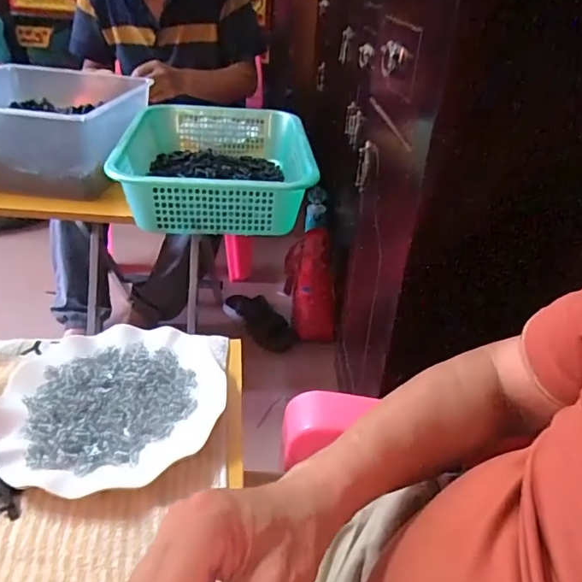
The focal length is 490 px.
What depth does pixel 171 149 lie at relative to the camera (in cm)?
99.7

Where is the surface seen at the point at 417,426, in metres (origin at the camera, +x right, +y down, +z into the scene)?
(0.092, 0.099, 0.352)

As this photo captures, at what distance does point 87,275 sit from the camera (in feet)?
3.774

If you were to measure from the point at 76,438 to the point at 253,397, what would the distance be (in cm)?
74.6

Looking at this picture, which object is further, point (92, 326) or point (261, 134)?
point (92, 326)

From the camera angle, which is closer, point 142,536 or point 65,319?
point 142,536

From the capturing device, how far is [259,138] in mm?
1018

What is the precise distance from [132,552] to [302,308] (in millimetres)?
977

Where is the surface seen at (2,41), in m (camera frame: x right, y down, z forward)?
(-0.891, -0.773, 1.535)

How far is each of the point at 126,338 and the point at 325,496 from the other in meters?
0.292

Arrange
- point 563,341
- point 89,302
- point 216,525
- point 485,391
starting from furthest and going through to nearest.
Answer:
point 89,302
point 485,391
point 563,341
point 216,525

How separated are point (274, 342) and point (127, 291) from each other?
0.465 m

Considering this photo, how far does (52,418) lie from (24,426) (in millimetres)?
21

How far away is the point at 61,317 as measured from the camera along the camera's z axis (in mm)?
1179

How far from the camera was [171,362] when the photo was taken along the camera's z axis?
0.476 m

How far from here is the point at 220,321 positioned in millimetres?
1361

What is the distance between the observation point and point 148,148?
3.207 feet

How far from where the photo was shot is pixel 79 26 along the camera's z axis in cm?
131.2

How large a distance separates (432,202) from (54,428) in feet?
1.492

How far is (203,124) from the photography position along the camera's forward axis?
978 millimetres

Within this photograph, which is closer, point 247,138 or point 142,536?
point 142,536

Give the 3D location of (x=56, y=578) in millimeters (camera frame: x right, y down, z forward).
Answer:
(-153, 188, 327)

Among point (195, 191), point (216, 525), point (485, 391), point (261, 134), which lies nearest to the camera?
point (216, 525)
